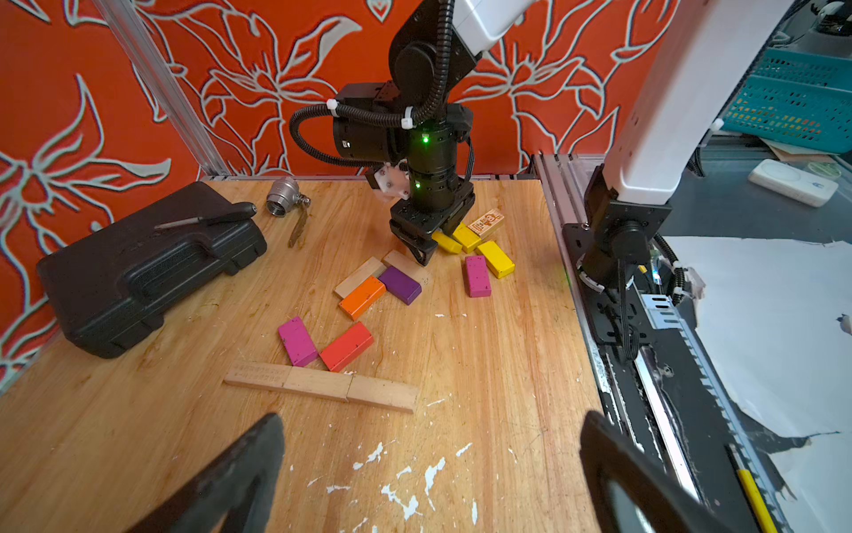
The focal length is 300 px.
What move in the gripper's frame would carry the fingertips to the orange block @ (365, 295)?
9.1 centimeters to the left / 14.4 centimeters down / 28.7 centimeters forward

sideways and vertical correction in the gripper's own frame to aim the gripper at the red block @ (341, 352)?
10.8 centimeters to the left / 17.2 centimeters down

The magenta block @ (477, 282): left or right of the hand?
Right

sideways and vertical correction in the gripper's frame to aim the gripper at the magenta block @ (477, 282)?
6.5 centimeters to the right / 13.0 centimeters down

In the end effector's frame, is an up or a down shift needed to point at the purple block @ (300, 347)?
Down

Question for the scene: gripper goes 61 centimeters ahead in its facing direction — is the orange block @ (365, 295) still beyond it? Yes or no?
No

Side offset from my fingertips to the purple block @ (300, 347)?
16.2 centimeters to the left

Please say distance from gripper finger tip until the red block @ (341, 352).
29.4 centimeters

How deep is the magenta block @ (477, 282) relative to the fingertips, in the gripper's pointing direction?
29.6 centimeters

